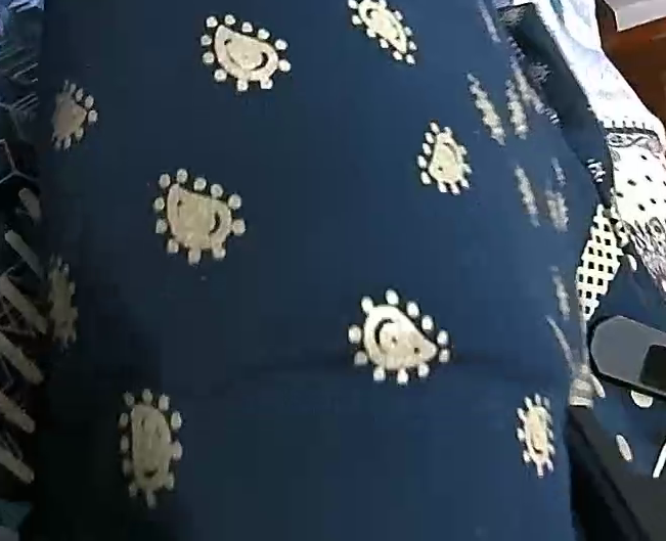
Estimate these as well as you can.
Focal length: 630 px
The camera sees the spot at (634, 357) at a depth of 15 cm.
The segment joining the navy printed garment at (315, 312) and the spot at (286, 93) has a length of 3 cm.
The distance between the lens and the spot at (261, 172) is 9 cm.
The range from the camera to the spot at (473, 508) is 8 cm.
